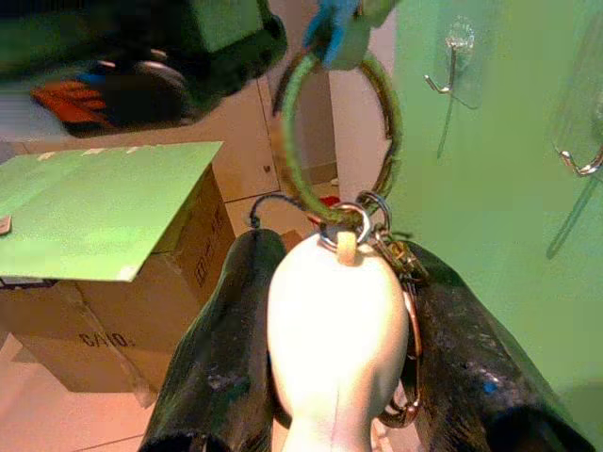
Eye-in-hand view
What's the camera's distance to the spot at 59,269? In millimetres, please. 585
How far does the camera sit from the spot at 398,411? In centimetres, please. 7.3
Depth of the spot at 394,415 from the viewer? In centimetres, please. 7.2
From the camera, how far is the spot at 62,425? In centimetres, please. 82.7
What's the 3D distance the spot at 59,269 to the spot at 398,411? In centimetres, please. 64.6
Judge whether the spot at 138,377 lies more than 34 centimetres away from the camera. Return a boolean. True
